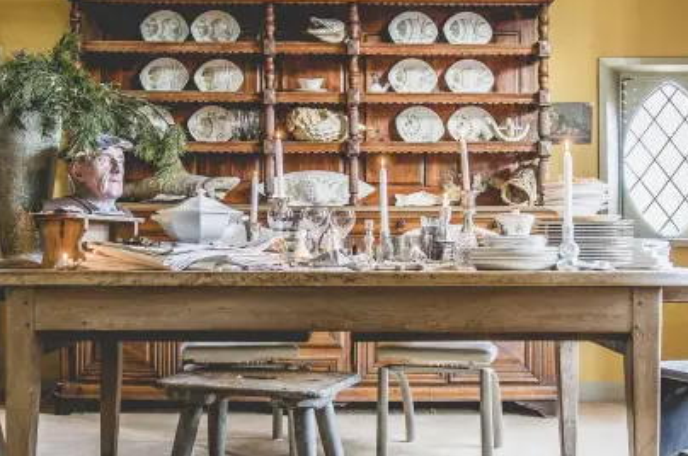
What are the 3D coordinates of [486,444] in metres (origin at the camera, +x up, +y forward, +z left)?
(-0.81, 3.02, -0.53)

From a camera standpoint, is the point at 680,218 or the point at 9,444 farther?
the point at 680,218

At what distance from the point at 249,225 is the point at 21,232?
0.71m

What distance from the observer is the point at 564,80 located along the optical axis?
4.93 meters

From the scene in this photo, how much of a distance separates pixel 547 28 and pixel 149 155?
272 cm

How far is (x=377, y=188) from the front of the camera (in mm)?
4773

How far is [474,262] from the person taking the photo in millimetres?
2214

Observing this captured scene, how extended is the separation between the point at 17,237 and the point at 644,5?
4010 mm

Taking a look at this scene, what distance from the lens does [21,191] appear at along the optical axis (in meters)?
2.36

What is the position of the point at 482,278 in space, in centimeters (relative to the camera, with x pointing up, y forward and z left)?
(-13, 205, -35)

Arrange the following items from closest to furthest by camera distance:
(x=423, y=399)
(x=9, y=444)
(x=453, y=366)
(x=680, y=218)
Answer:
1. (x=9, y=444)
2. (x=453, y=366)
3. (x=423, y=399)
4. (x=680, y=218)

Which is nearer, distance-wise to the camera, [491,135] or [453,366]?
[453,366]

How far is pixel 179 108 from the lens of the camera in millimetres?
4689

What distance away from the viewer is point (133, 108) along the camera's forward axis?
2699mm

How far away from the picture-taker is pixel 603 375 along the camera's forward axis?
4.90 m

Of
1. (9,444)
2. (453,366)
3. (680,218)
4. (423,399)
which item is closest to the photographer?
(9,444)

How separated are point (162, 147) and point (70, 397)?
2020 millimetres

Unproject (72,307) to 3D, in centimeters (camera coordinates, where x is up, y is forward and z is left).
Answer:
(-21, 207, 71)

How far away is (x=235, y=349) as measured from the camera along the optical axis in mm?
3079

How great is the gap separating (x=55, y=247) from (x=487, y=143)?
2982 millimetres

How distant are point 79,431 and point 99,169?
6.19 ft

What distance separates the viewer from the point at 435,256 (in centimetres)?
245

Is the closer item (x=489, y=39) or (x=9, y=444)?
(x=9, y=444)
